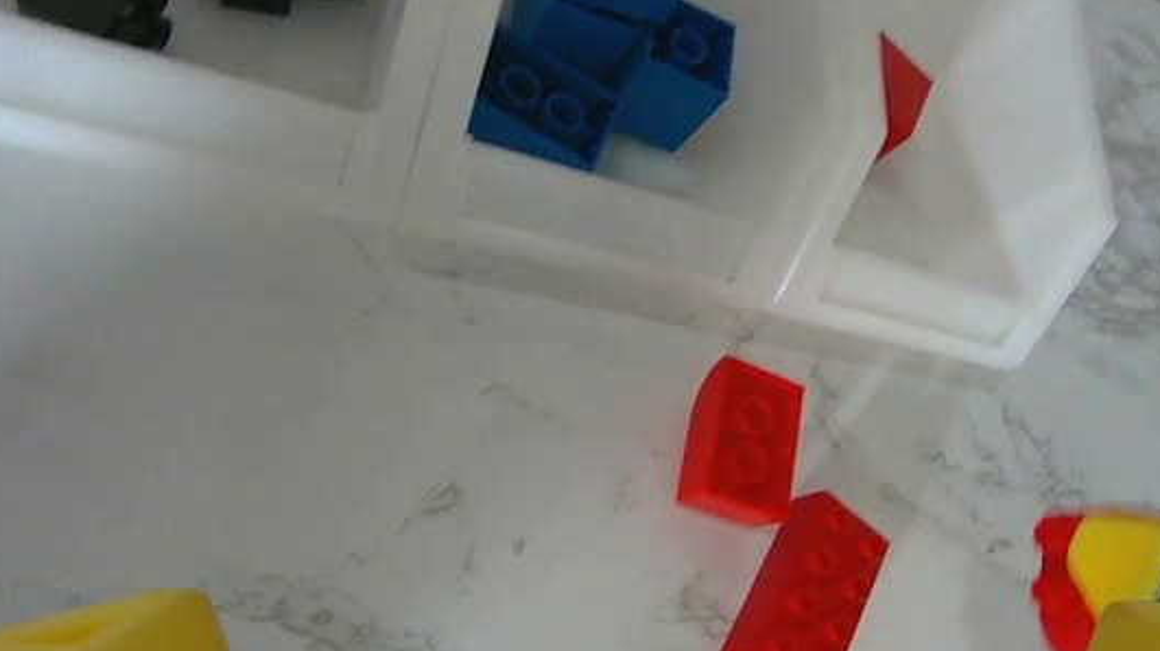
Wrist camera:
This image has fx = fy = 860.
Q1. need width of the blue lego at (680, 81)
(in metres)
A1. 0.031 metres

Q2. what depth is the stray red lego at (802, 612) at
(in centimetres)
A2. 26.5 centimetres

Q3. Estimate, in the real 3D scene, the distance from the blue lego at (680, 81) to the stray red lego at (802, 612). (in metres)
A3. 0.173 metres

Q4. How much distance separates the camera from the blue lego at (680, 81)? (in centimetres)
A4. 27.7 centimetres

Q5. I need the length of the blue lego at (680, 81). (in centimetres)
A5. 4.7 centimetres

